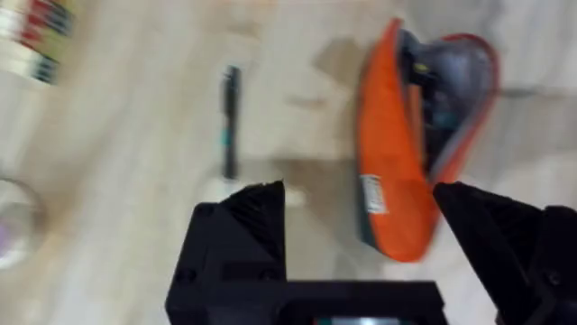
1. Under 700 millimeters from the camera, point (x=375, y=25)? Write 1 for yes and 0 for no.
1
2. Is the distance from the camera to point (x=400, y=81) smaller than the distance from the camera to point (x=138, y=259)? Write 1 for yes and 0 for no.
1
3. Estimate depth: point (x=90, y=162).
382 millimeters.
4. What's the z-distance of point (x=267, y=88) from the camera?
382 millimeters.
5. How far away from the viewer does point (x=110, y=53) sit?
391 millimeters.
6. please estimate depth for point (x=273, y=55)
386 millimeters.
